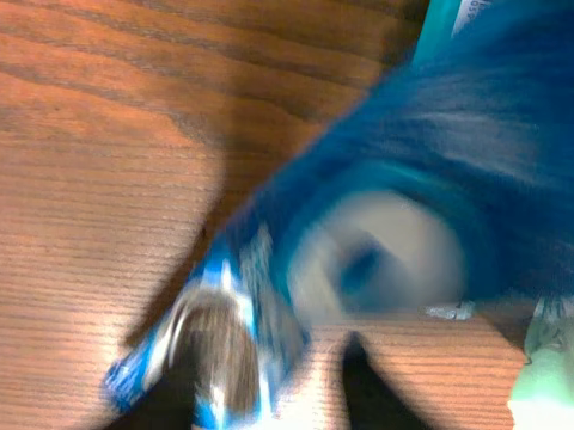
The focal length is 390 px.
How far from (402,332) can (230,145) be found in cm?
11.7

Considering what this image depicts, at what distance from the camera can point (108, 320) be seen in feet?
0.548

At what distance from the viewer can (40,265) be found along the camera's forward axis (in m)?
0.158

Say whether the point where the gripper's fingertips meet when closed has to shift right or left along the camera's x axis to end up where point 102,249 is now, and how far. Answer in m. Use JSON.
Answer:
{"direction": "left", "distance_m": 0.072}

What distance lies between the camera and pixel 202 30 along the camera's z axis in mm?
145

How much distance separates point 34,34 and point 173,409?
0.142 metres

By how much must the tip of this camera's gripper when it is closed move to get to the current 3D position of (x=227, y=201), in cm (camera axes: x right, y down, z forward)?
(-1.9, -4.0, 6.6)

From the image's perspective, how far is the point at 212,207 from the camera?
0.161 metres

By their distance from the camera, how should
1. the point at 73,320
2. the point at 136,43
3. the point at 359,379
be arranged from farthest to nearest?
1. the point at 73,320
2. the point at 136,43
3. the point at 359,379

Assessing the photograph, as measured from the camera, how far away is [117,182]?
15.4 centimetres

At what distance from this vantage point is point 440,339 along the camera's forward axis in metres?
0.188

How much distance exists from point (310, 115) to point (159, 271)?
0.300 feet

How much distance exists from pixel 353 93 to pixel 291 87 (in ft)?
0.083

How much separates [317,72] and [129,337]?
0.457 ft

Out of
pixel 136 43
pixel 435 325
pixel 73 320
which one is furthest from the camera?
pixel 435 325

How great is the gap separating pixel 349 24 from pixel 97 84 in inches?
3.94

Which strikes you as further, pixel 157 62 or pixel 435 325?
pixel 435 325

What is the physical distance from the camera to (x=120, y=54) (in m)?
0.144

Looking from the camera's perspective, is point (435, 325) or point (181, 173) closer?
point (181, 173)

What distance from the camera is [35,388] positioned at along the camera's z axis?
0.171m

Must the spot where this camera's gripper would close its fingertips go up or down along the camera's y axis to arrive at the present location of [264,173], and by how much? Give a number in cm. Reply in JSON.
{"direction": "up", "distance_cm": 5.1}

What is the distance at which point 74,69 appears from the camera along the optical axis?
143 millimetres

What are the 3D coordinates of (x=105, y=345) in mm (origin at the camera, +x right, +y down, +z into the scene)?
(-82, 59, 170)

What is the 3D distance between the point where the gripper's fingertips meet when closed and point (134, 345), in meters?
0.102

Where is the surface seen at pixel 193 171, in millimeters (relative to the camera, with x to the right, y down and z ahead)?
(-38, -18, 157)

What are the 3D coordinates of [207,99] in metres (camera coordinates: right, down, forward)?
(-0.031, -0.045, 0.151)
